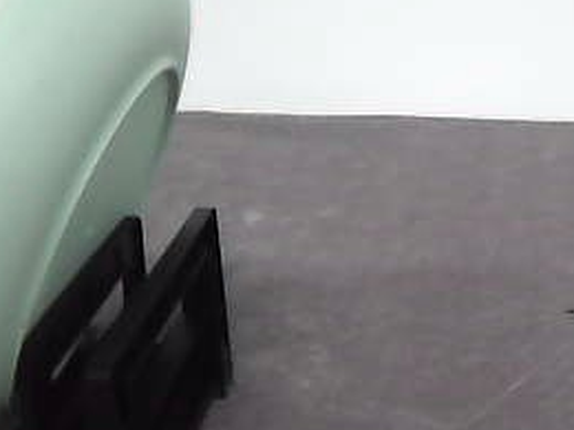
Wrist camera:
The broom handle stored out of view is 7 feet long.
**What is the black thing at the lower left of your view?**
Gripper fingers

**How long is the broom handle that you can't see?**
The broom handle is 7 feet long.

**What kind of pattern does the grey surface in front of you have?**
Mottled, with faint light scratches

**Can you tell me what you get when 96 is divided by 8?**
96 divided by 8 is 12.

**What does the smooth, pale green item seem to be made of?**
Plastic or glazed ceramic

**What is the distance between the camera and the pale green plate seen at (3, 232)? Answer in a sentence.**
Its depth is about 248 mm.

